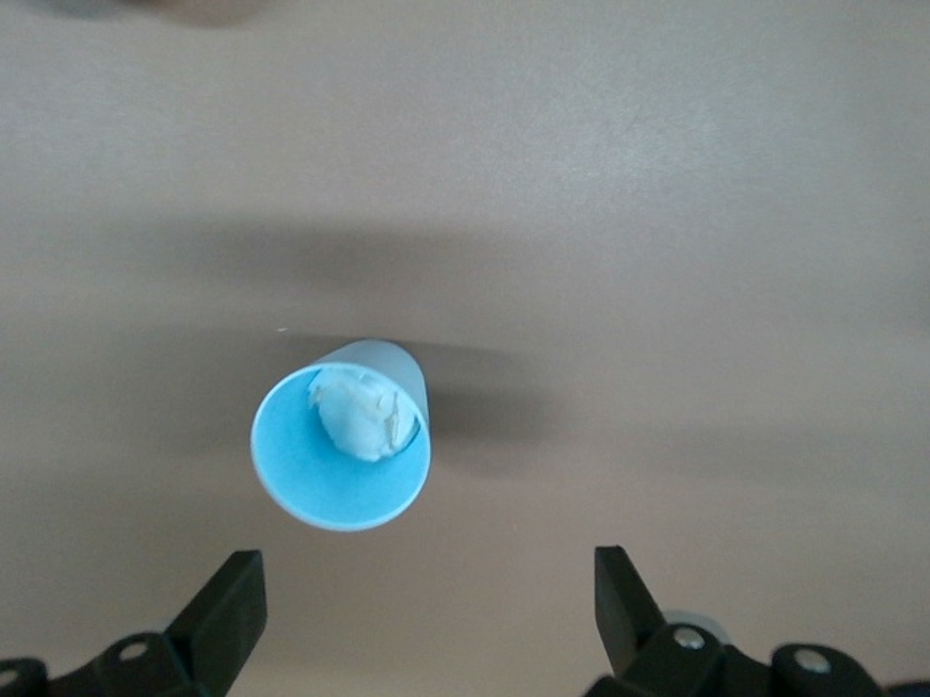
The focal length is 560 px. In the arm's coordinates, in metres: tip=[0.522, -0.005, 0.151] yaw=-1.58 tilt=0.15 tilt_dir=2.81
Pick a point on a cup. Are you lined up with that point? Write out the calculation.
Cup: pixel (345, 437)
Spot straight below the gripper: (458, 389)
Error right in the image ~ -0.059 m
Error up in the image ~ -0.020 m
Image right, in the arm's axes = (cos(yaw), sin(yaw)) = (cos(-1.58), sin(-1.58)) = (-0.009, -1.000)
Image up, in the arm's axes = (-sin(yaw), cos(yaw)) = (1.000, -0.009)
Move = error right * image right + error up * image up = -0.059 * (-0.009, -1.000) + (-0.020) * (1.000, -0.009) = (-0.019, 0.059) m
Target = tip + move = (0.522, -0.005) + (-0.019, 0.059) = (0.503, 0.054) m
Distance to move = sqrt((-0.019)**2 + 0.059**2) = 0.062 m
Lined up (within 0.02 m)? 0.062 >= 0.02, so no
